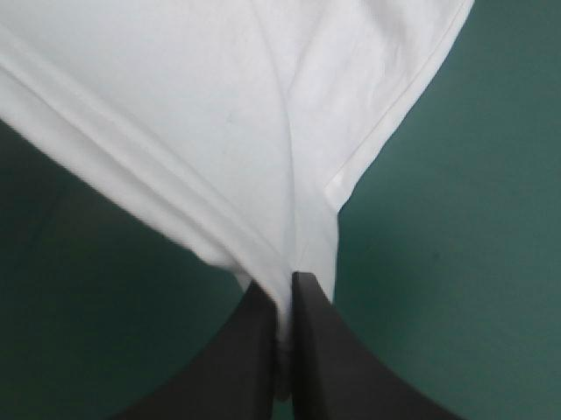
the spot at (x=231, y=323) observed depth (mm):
90
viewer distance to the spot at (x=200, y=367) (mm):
74
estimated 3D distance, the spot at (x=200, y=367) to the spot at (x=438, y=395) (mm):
213
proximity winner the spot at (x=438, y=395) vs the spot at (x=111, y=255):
spot at (x=438, y=395)
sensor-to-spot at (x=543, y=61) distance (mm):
247
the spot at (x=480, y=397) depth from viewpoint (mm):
238
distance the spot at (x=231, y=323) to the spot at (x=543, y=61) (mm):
245
